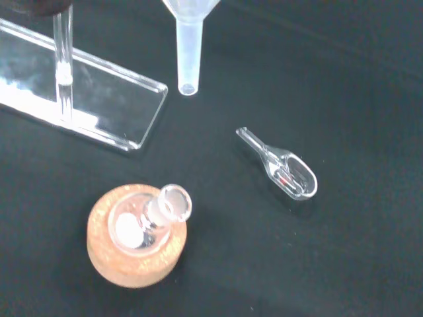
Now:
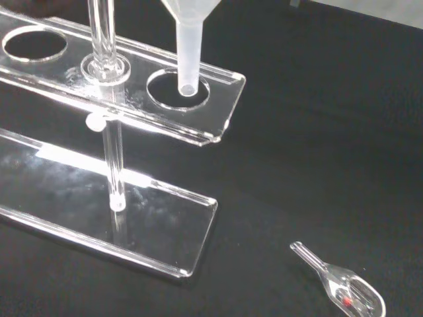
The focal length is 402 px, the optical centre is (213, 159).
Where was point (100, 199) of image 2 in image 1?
[45, 73]
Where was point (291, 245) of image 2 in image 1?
[237, 130]
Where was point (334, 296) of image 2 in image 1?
[272, 175]
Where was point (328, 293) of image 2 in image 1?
[268, 172]
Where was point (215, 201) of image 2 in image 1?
[165, 87]
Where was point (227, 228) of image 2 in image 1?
[176, 112]
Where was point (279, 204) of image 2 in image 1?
[228, 96]
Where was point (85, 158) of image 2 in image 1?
[29, 33]
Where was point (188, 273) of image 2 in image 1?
[137, 145]
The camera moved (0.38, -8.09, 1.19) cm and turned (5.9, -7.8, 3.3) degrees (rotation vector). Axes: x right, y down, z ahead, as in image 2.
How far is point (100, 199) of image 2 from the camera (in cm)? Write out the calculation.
Match in image 1: (45, 73)
Lens distortion: small
Corrected for the turn = (45, 73) rotated by (-5.9, 7.8, -3.3) degrees = (105, 126)
Shift in y = 126 - 199 = -73 px
Pixels from centre = 126 - 159 = -33 px
Depth = (focal length * move down - pixels from centre * move ahead) / shift = (402 * (-8.09) - (-33) * 1.19) / (-73) = (-3252.18 - (-39.27)) / (-73) = -3212.91 / (-73) = 44.0 cm
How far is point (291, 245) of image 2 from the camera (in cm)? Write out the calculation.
Match in image 1: (237, 130)
Lens distortion: small
Corrected for the turn = (237, 130) rotated by (-5.9, 7.8, -3.3) degrees = (292, 168)
Shift in y = 168 - 245 = -77 px
Pixels from centre = 168 - 159 = 9 px
Depth = (focal length * move down - pixels from centre * move ahead) / shift = (402 * (-8.09) - 9 * 1.19) / (-77) = (-3252.18 - 10.71) / (-77) = -3262.89 / (-77) = 42.4 cm
